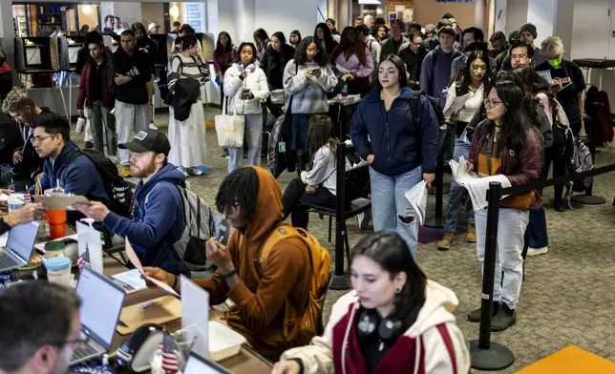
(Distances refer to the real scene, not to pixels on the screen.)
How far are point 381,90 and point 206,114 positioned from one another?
819cm

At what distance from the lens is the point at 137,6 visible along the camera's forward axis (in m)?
13.1

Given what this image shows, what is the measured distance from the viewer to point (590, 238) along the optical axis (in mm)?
6102

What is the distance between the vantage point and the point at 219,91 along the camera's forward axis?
42.7 ft

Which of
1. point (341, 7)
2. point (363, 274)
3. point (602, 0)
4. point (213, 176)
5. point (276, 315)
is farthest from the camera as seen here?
point (341, 7)

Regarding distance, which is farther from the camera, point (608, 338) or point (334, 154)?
point (334, 154)

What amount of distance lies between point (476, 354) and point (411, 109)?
5.22 feet

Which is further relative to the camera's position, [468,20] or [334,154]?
[468,20]

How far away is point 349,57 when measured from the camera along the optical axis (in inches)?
371

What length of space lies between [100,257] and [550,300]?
2961 mm

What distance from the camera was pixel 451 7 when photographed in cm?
2167

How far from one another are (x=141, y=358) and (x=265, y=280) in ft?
1.86

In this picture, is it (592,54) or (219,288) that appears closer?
(219,288)

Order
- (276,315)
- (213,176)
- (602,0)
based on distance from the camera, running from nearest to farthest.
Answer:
1. (276,315)
2. (213,176)
3. (602,0)

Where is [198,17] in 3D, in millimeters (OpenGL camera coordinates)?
(-1921, 2978, -13352)

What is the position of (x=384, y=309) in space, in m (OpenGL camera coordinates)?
(0.23, -0.37, -2.28)

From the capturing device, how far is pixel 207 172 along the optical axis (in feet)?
27.8

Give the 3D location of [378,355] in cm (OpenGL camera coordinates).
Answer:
(21, -51, -229)

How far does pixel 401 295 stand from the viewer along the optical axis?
2.26 meters

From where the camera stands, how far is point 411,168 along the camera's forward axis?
4875mm

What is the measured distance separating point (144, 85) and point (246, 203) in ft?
19.3

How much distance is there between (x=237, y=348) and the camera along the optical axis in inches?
102

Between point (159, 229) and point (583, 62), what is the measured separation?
8.80 meters
